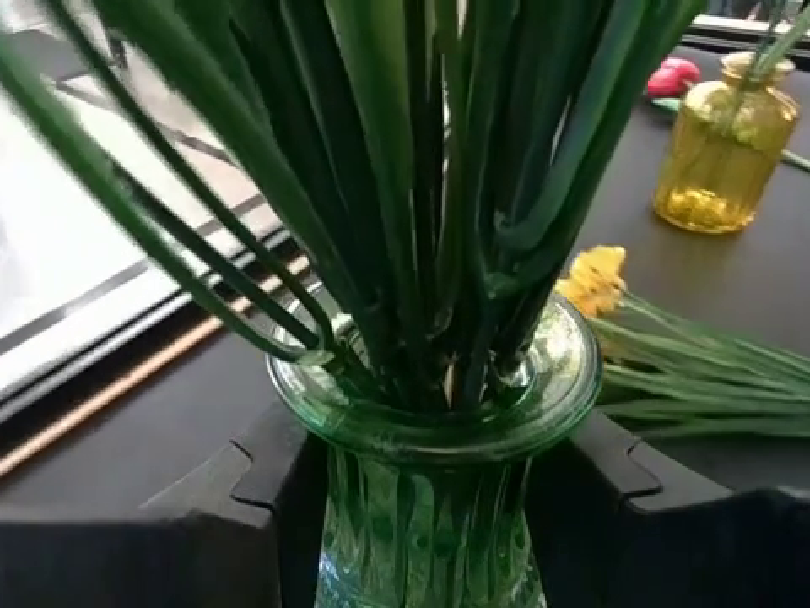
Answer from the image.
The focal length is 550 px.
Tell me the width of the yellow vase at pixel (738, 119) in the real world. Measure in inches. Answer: I'd say 2.4 in.
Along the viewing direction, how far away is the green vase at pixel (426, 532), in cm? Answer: I'd estimate 8.2 cm.
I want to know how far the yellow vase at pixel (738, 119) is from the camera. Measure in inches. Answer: Its depth is about 12.2 in.
